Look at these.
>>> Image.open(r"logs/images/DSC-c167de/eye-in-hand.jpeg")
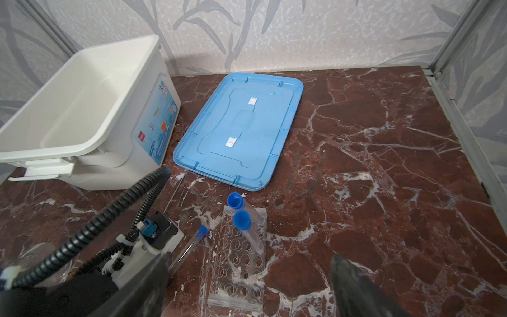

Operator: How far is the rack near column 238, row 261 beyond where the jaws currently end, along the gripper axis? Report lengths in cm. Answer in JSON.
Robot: {"result_cm": 13.5}
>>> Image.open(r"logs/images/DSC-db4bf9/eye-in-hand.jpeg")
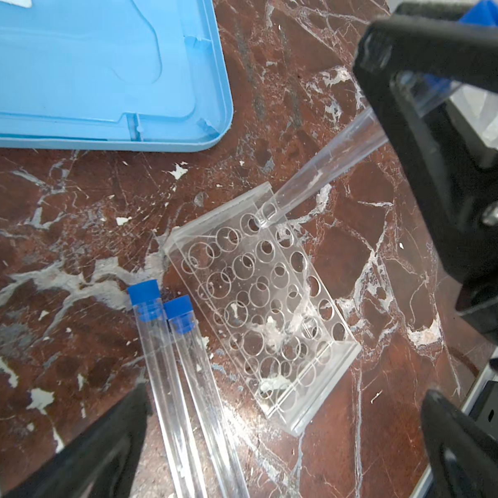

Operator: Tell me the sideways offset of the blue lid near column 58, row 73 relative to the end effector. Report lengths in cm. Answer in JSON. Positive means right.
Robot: {"right_cm": -13.1}
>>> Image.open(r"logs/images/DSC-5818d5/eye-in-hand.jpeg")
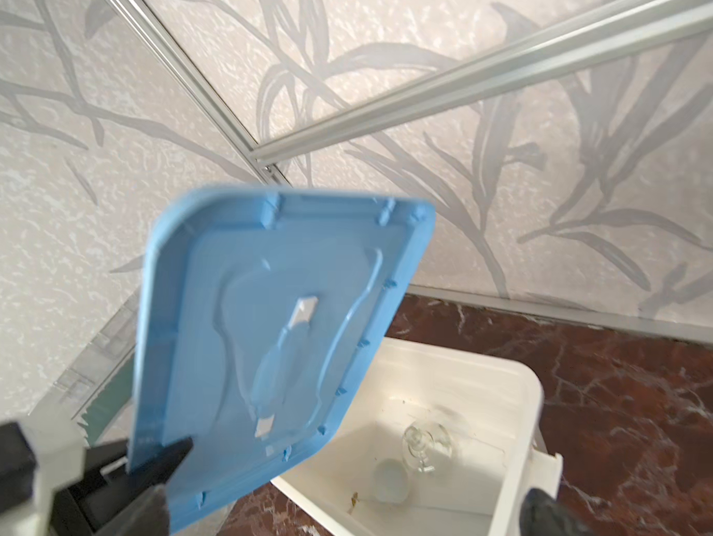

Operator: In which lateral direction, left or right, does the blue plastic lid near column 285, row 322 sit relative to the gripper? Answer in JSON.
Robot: {"result": "left"}
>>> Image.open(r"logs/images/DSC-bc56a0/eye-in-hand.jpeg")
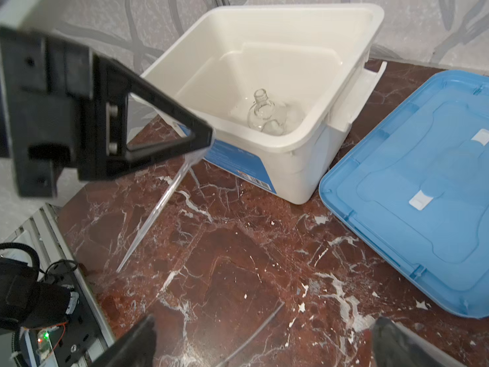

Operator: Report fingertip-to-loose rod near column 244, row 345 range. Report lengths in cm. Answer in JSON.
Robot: {"result_cm": 24.7}
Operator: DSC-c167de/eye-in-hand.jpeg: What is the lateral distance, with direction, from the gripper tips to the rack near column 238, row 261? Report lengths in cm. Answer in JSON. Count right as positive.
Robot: {"right_cm": -1.1}
